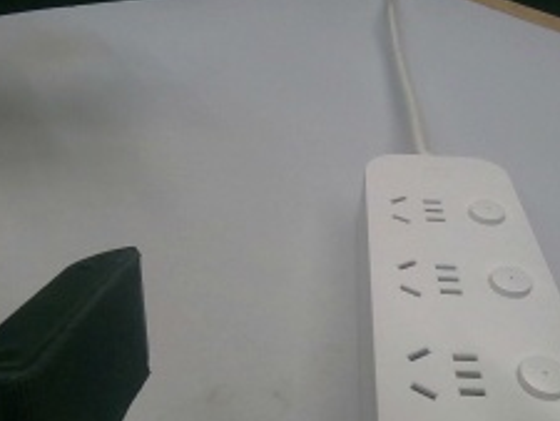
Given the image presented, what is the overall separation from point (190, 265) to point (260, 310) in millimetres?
43

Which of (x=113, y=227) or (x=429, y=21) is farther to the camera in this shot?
(x=429, y=21)

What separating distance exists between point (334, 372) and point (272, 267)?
0.062 metres

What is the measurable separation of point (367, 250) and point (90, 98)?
25.6 cm

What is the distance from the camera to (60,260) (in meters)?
0.247

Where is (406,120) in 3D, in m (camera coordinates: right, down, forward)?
(0.085, -0.060, 0.364)

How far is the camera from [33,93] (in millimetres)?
391

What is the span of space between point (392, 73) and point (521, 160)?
14.3 cm

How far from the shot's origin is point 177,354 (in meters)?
0.203

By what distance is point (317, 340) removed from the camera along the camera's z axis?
0.688 feet

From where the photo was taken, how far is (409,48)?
1.546 ft

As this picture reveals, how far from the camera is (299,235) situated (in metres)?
0.263

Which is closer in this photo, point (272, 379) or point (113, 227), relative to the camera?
point (272, 379)

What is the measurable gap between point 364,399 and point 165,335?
0.083 metres

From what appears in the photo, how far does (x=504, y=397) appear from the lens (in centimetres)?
15.2

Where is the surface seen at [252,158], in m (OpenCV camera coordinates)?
(-0.016, -0.030, 0.321)

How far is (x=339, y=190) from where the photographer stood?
29.5 centimetres

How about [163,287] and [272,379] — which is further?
[163,287]

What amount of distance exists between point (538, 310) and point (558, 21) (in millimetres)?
539

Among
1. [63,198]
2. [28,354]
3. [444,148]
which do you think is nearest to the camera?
[28,354]

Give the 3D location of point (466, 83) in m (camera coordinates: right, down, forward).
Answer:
(0.143, -0.096, 0.414)

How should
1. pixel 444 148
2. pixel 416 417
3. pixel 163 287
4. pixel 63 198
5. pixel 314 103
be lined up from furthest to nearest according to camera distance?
1. pixel 314 103
2. pixel 444 148
3. pixel 63 198
4. pixel 163 287
5. pixel 416 417

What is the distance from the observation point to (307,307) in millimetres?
224
